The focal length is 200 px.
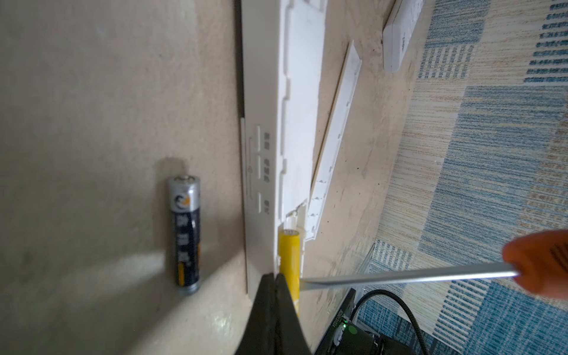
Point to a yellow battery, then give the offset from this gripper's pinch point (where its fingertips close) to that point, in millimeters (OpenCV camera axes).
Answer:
(288, 258), offset (8, -14, -5)

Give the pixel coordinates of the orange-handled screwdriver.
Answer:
(399, 274)

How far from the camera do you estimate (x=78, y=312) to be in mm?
57

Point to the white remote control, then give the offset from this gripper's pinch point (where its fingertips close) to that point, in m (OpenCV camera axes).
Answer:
(277, 123), offset (0.002, -0.067, -0.024)

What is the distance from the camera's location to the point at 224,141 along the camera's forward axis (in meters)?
0.081

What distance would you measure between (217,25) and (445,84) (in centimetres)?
61.4

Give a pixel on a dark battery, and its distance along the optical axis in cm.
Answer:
[184,234], 6.8 cm

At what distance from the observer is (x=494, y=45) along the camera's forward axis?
0.422m

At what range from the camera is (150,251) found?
6.9 cm

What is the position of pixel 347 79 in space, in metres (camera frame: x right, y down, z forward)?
(0.060, -0.069, 0.159)

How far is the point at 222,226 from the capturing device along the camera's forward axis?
0.300ft

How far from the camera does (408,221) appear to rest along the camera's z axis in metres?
0.553

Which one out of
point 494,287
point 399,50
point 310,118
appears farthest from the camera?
point 494,287

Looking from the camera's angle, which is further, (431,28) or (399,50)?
(431,28)

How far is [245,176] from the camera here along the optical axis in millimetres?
91

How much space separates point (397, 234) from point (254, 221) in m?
0.624

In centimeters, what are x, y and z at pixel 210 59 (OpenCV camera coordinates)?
(-2.1, -3.6, 6.9)

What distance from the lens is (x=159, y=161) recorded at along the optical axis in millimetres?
64

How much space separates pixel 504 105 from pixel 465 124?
6.6cm

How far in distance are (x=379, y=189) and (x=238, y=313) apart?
40.6 centimetres

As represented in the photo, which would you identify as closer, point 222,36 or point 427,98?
point 222,36
